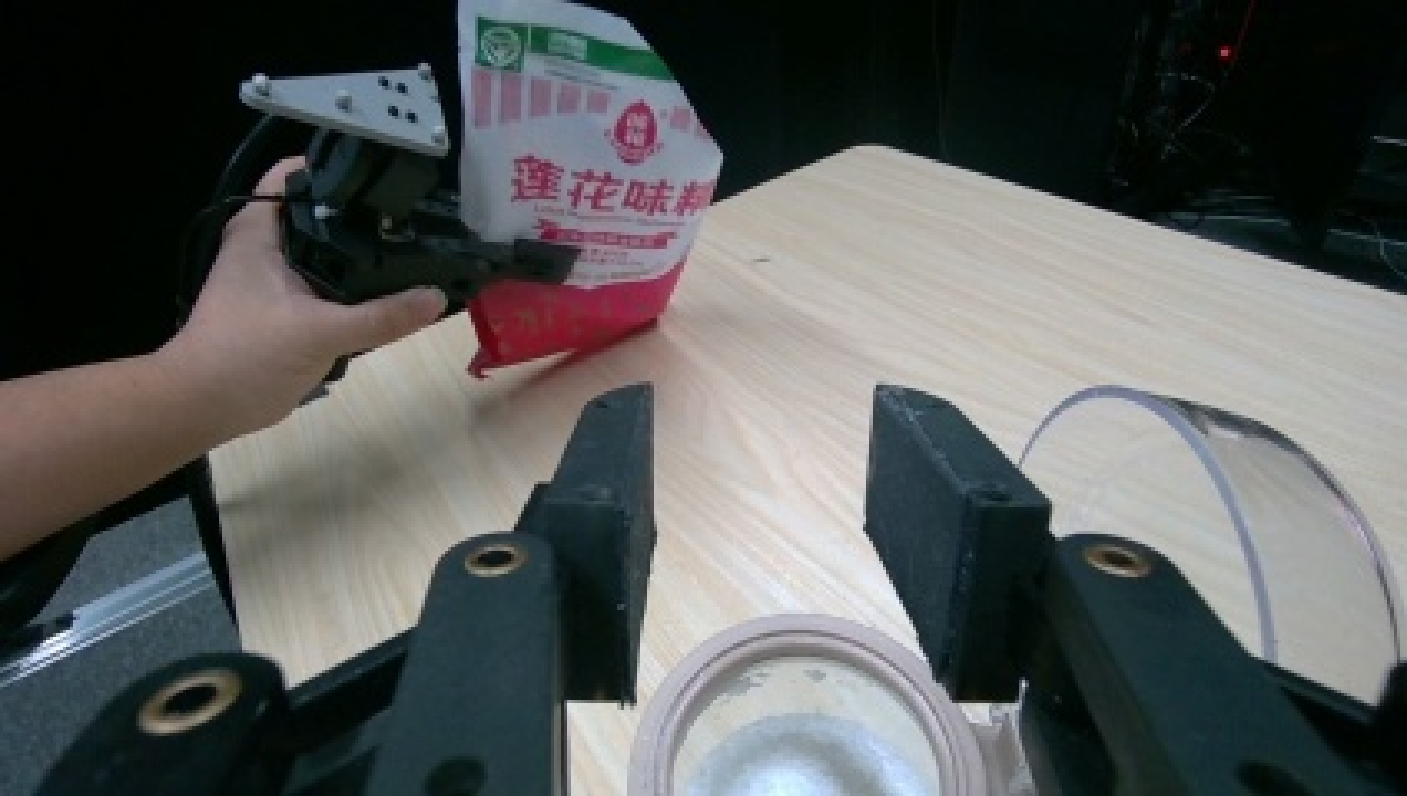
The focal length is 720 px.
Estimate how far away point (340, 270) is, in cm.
30.6
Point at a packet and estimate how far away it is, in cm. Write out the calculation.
Position in the image: (589, 157)
Endpoints: (462, 189), (714, 183)
Span in the image = sqrt((714 - 462)^2 + (189 - 183)^2) = 252 px
Physical span: about 13.4 cm
Depth = focal length * physical span / span in the image = 720 * 13.4 / 252 = 38.3 cm
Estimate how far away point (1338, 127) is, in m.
1.313
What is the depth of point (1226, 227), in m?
1.616
